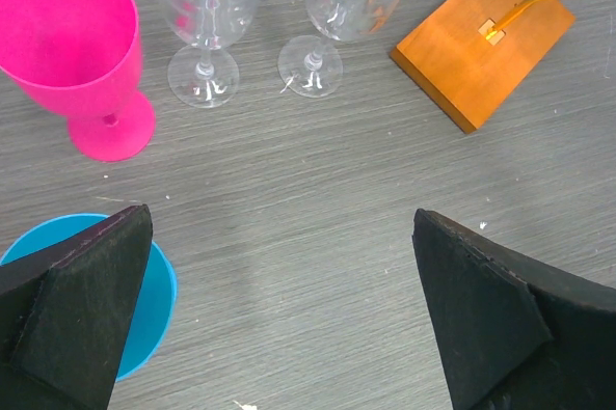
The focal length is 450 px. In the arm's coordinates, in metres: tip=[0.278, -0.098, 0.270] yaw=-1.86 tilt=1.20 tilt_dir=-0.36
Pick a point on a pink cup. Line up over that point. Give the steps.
Pink cup: pixel (57, 16)
Where the gripper would land: (227, 276)
Gap right in the image ≈ -0.124 m
Gap up in the image ≈ 0.151 m
Image right, in the arm's axes = (cos(yaw), sin(yaw)) = (cos(-1.86), sin(-1.86)) = (-0.285, -0.958)
Image up, in the arm's axes = (-sin(yaw), cos(yaw)) = (0.958, -0.285)
Move = gap right × image right + gap up × image up = -0.124 × (-0.285, -0.958) + 0.151 × (0.958, -0.285) = (0.180, 0.076) m
Target = tip + move = (0.278, -0.098) + (0.180, 0.076) = (0.458, -0.022) m
Distance to move = √(0.180² + 0.076²) = 0.195 m
Lined up before moving (within 0.02 m)? 0.195 ≥ 0.02, so no
